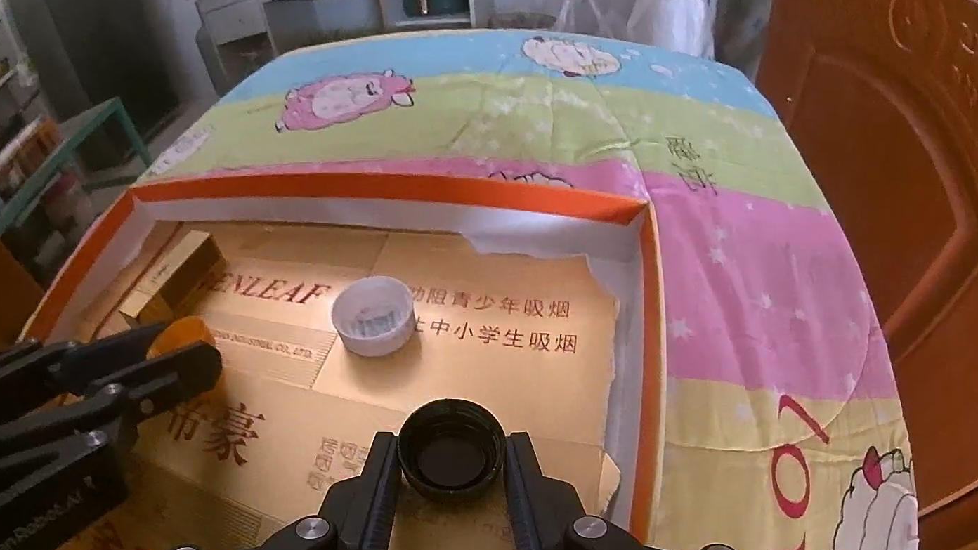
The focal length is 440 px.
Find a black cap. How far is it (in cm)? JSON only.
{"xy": [449, 446], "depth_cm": 11.9}
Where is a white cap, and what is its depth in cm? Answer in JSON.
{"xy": [371, 312], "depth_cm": 15.5}
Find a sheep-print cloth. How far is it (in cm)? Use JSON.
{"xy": [788, 465], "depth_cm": 12.0}
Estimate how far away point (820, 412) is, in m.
0.128
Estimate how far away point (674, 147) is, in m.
0.230
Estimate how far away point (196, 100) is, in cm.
209.4
